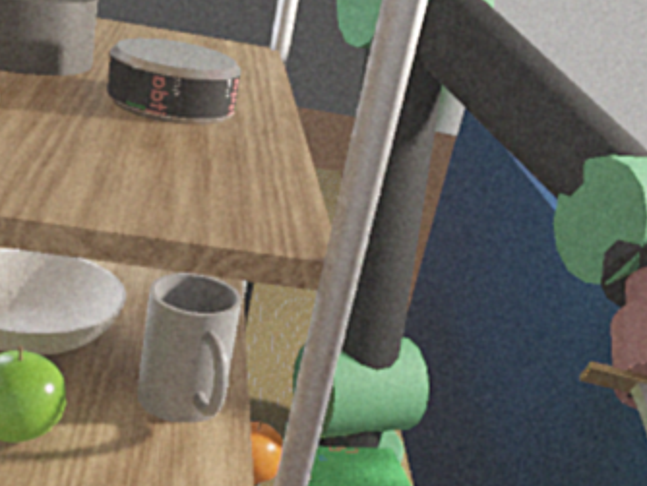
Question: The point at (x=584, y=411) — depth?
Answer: The point at (x=584, y=411) sits 119.1 cm from the camera.

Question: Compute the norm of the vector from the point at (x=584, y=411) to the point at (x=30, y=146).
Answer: The segment joining the point at (x=584, y=411) and the point at (x=30, y=146) has a length of 92.2 cm.

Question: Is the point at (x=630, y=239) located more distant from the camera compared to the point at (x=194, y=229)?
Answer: yes

